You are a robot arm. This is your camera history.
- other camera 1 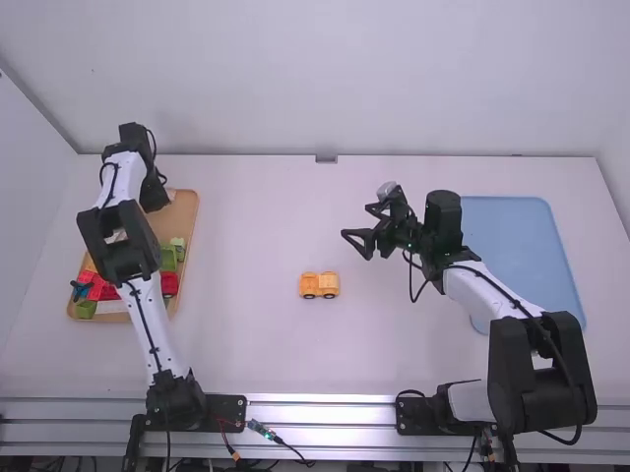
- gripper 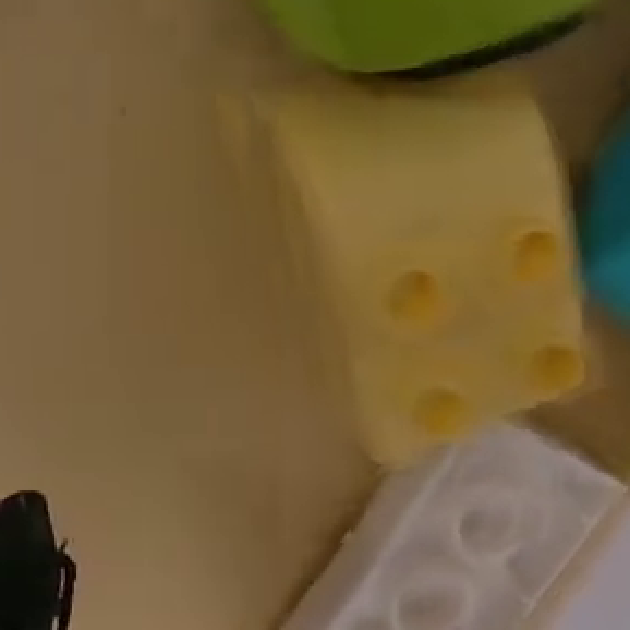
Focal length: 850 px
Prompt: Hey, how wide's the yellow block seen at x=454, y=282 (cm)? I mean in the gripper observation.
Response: Approx. 3.4 centimeters.

